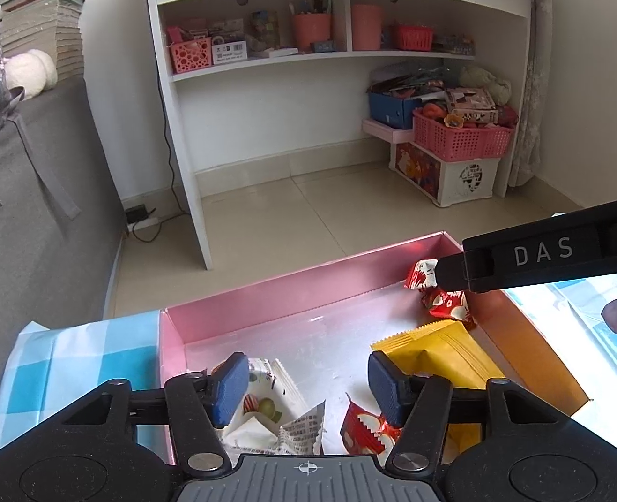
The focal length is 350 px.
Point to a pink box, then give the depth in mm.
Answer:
[261, 300], 272 mm

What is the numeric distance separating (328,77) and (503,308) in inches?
40.55

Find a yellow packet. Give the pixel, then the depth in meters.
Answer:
[440,363], 0.192 meters

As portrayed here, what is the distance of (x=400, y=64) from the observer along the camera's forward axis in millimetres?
1048

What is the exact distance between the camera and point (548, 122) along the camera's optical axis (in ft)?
2.790

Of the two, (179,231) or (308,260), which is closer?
(308,260)

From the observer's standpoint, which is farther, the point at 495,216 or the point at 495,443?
the point at 495,216

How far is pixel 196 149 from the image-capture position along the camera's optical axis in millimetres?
1056

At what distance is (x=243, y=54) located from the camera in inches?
32.17

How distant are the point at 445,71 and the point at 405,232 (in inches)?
23.00

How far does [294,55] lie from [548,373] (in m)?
0.895

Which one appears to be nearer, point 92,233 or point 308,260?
point 92,233

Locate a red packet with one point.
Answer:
[365,429]

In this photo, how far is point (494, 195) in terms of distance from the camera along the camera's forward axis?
3.470 feet

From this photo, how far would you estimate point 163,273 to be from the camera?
83.3 cm

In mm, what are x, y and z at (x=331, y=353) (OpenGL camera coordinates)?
(18, -77, -255)

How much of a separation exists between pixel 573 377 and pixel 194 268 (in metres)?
0.818

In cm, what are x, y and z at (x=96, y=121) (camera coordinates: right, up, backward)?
(-60.4, 38.2, -82.3)

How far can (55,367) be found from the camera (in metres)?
0.243

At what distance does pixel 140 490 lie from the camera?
4.6 centimetres
